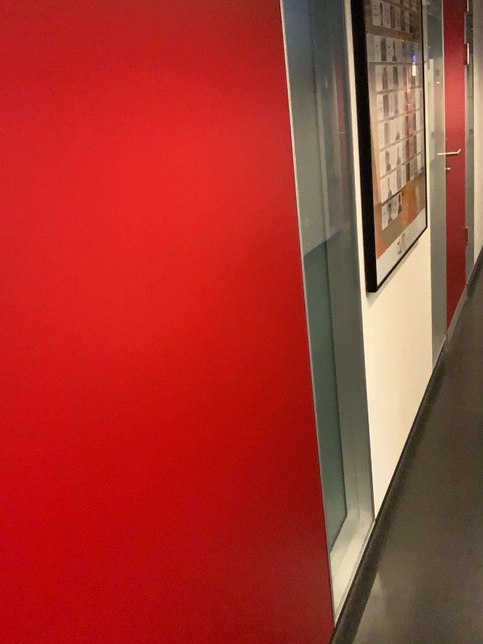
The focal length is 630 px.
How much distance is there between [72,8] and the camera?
0.69m

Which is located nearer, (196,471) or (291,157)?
(196,471)

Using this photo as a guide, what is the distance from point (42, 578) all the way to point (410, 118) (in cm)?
219

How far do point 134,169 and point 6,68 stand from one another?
22 cm

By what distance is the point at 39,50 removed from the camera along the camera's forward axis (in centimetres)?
64

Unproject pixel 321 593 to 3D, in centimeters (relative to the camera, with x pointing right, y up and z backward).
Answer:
(19, -66, -154)

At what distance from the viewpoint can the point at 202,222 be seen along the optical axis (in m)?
0.98

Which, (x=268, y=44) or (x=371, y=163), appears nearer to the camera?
(x=268, y=44)

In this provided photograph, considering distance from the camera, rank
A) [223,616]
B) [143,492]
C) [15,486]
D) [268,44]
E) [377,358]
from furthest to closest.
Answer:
[377,358]
[268,44]
[223,616]
[143,492]
[15,486]

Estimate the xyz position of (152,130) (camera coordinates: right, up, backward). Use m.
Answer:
(-0.12, 0.25, -0.84)

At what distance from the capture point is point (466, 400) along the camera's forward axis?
9.80 ft

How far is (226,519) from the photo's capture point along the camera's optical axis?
1086 mm

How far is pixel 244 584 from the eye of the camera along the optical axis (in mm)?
1157

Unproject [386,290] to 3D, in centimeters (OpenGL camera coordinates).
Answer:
(48, 10, -209)

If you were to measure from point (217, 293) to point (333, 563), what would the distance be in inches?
45.2

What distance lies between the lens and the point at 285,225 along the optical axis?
4.29 feet

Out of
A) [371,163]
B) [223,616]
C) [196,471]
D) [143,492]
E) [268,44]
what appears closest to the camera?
[143,492]

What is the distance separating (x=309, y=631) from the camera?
4.86ft

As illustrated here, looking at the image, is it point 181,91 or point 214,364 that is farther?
point 214,364

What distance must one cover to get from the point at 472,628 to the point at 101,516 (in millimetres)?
1381

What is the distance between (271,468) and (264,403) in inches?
5.4

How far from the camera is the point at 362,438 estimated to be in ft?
6.43

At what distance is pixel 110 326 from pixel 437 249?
2536mm
